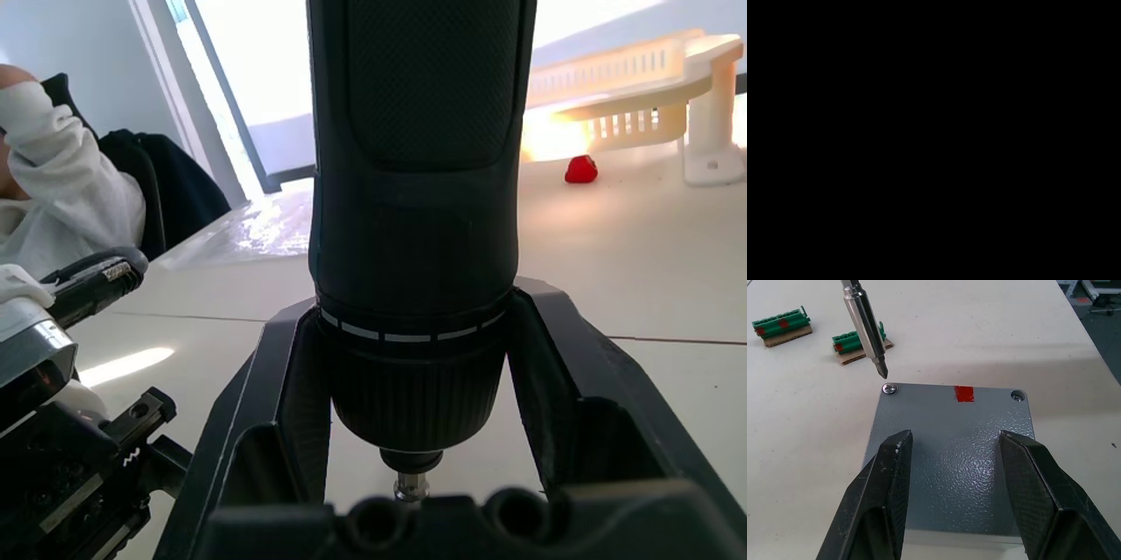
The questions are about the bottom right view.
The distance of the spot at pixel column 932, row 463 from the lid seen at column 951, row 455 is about 0.9 cm.
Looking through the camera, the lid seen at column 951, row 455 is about 10.0 cm away.
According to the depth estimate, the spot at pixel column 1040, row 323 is 25.5 cm from the camera.
